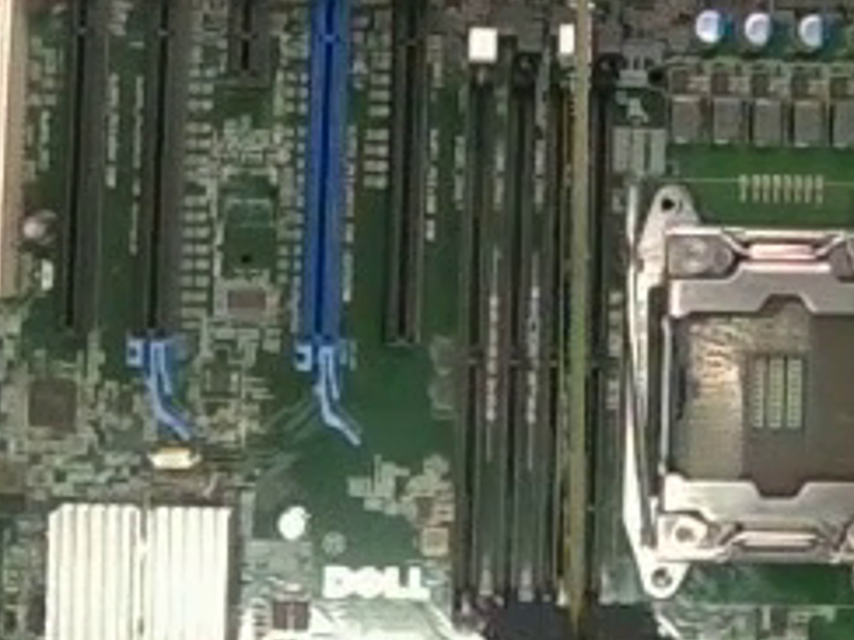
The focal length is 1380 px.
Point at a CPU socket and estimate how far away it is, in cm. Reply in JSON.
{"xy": [775, 396], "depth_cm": 35.0}
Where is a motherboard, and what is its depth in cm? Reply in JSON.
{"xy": [418, 225], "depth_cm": 34.8}
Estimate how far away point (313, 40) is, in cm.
34.5
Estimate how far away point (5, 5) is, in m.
0.337
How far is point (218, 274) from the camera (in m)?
0.350
